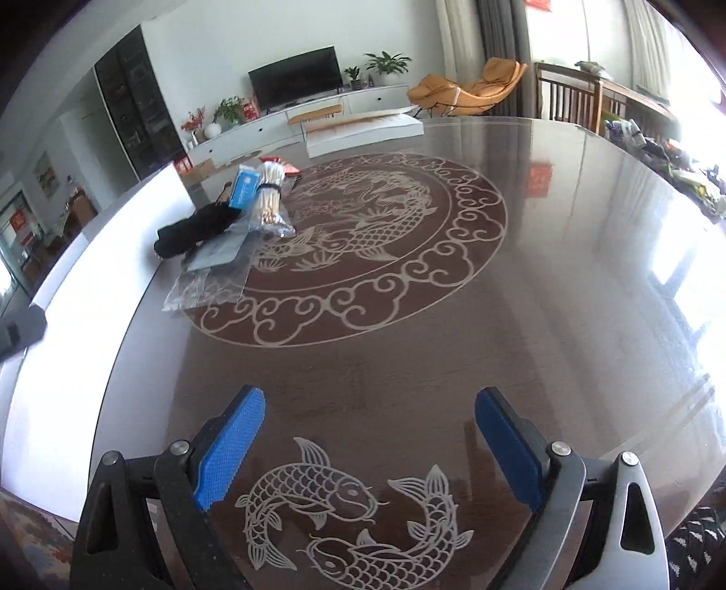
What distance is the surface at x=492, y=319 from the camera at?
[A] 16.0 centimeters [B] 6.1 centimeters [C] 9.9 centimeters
A
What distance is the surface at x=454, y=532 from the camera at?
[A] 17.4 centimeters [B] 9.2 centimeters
B
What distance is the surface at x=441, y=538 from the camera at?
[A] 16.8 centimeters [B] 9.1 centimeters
B
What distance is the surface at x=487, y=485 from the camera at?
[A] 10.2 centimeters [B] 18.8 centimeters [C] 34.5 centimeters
A
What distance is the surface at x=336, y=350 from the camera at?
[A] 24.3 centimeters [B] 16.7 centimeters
B
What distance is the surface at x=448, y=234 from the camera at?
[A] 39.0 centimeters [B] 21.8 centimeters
B
